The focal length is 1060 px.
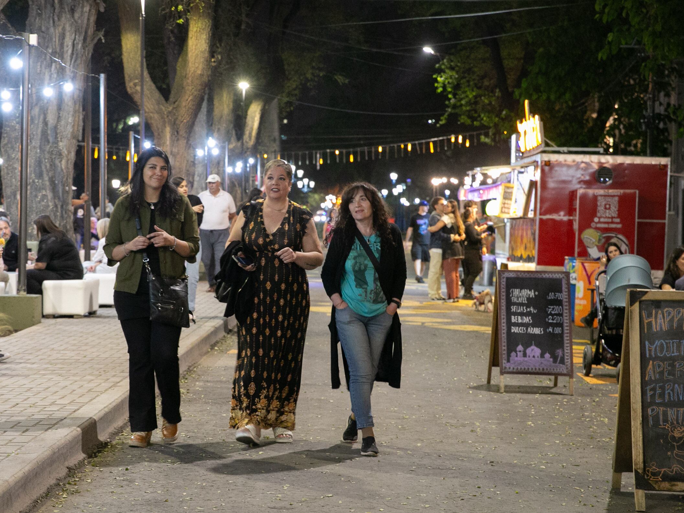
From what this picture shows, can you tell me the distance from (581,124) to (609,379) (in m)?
21.4

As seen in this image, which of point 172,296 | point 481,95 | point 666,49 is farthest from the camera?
point 481,95

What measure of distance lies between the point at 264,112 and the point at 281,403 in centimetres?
4154

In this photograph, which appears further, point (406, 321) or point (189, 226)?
point (406, 321)

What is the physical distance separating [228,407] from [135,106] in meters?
33.9

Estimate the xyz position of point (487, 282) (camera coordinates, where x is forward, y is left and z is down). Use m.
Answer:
(25.57, -3.48, 0.62)

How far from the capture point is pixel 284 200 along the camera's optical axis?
298 inches

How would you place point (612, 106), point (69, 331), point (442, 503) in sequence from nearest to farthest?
1. point (442, 503)
2. point (69, 331)
3. point (612, 106)

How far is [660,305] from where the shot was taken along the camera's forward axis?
6389mm

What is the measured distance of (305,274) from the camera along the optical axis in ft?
23.4

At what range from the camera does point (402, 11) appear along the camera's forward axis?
4716cm

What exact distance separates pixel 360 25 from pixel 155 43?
14.9 m

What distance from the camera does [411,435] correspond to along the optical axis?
8116mm

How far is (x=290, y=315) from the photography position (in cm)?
752

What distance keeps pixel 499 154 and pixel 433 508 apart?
55.6m

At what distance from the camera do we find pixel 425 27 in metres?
47.9

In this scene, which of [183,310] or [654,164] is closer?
[183,310]

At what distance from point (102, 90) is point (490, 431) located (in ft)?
50.9

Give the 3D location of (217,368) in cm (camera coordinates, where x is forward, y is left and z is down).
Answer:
(1171, 139, 124)

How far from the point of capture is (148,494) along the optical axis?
6.11 metres

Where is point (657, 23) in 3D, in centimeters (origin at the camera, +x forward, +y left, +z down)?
(1631, -479, -353)

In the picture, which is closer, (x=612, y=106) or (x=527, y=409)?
(x=527, y=409)

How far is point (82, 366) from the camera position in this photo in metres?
10.2
